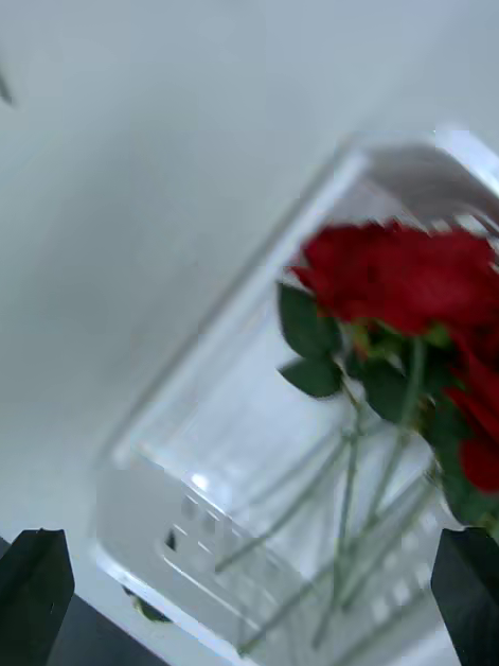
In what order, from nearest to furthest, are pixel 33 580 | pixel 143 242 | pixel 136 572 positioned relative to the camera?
pixel 33 580 → pixel 136 572 → pixel 143 242

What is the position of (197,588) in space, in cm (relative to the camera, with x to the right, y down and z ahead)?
(-4.2, 20.5, 33.1)

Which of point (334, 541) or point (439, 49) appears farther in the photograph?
point (334, 541)

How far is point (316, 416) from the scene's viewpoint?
37.6cm

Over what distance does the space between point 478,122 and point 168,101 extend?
0.24m

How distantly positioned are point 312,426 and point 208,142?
0.26 m

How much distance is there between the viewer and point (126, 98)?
0.34 meters

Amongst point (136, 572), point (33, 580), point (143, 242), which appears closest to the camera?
point (33, 580)

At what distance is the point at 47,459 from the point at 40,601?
39.0cm

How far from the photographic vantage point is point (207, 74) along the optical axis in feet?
1.10

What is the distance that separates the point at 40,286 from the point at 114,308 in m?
0.07

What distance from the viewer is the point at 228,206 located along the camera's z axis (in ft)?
1.16

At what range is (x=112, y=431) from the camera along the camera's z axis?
41.2 centimetres

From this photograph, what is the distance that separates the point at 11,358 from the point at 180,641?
1.185 ft

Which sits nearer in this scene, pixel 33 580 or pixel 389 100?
pixel 33 580

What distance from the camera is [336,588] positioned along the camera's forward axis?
41.0 centimetres

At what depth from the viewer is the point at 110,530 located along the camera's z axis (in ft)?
1.05

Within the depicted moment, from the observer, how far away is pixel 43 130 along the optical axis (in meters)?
0.36

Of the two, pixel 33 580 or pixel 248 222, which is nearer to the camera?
pixel 33 580

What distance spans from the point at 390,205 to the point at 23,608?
0.31m

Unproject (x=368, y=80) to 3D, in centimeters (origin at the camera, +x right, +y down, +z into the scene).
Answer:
(9.2, -19.6, 32.2)

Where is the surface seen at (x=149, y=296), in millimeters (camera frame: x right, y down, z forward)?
(-91, -33, 379)

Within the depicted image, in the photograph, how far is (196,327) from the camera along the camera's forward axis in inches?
14.95
